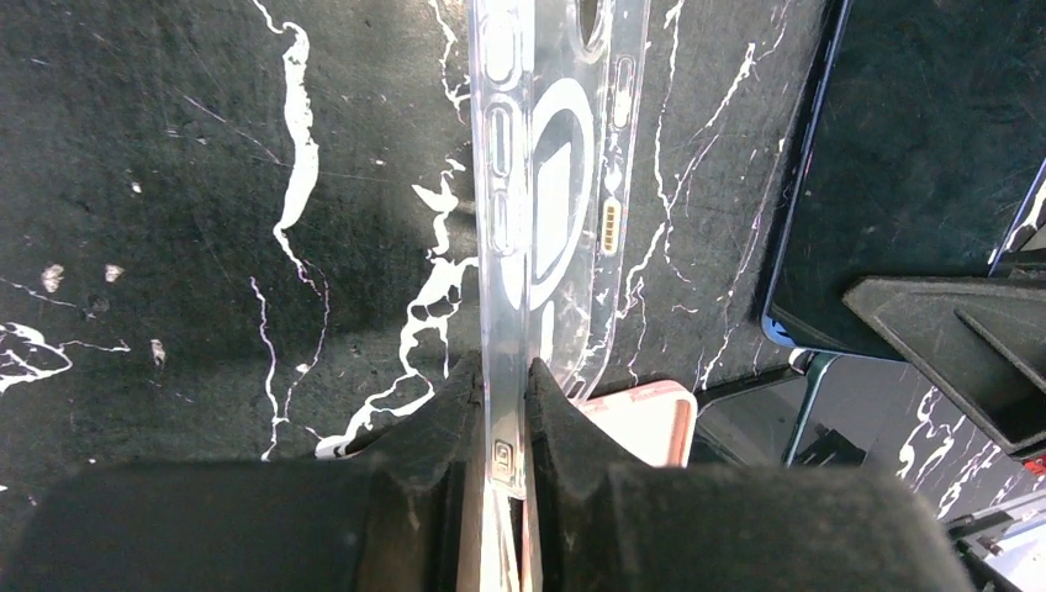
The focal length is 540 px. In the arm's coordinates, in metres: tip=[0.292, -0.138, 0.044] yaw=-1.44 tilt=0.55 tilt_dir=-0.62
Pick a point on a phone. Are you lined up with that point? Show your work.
Phone: at (924, 141)
Where the gripper would land: (472, 317)
Offset right in the picture ≈ 0.155 m
Offset up in the picture ≈ 0.051 m
Picture right, in the arm's axes = (cos(yaw), sin(yaw)) = (cos(-1.44), sin(-1.44)) = (0.130, -0.991)
Picture up, in the arm's axes = (-sin(yaw), cos(yaw)) = (0.991, 0.130)
Move = offset right * picture right + offset up * picture up = 0.155 * (0.130, -0.991) + 0.051 * (0.991, 0.130) = (0.071, -0.147) m
Goal = tip + move = (0.292, -0.138) + (0.071, -0.147) = (0.363, -0.285) m
Length of the move = sqrt(0.071^2 + (-0.147)^2) = 0.163 m
Lined up (within 0.02 m)? 0.163 >= 0.02, so no
